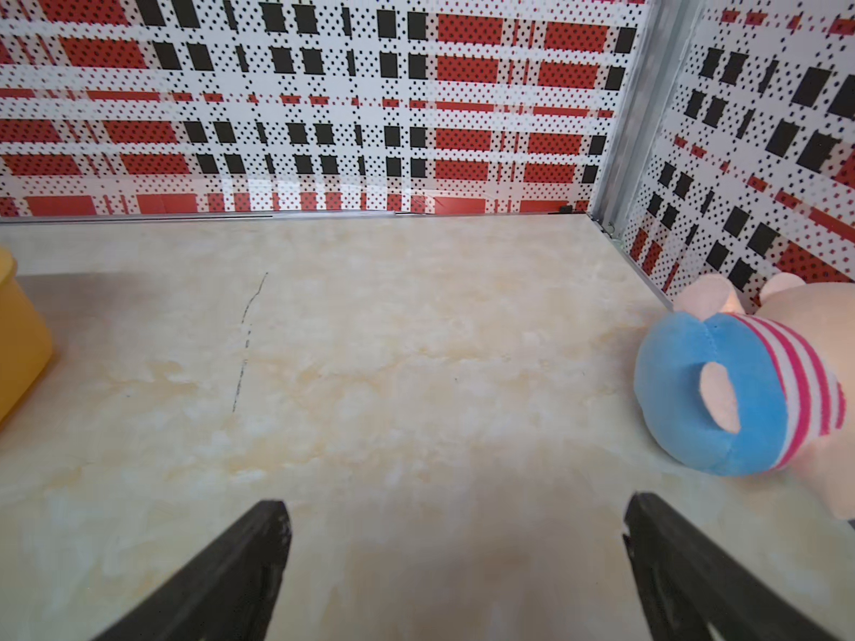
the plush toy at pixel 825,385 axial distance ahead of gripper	87 millimeters
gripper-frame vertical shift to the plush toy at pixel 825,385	down 20 millimeters
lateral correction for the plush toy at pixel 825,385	right
